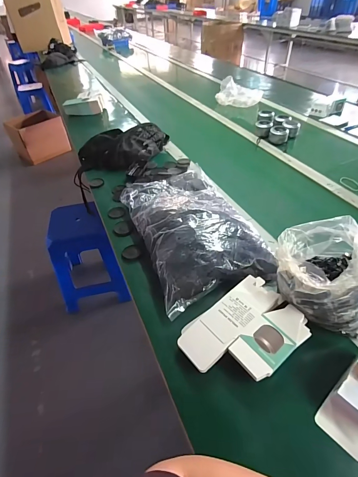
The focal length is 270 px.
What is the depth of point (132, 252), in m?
0.705
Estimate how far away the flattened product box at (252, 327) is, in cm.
49.7
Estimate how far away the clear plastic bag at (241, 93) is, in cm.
153.9
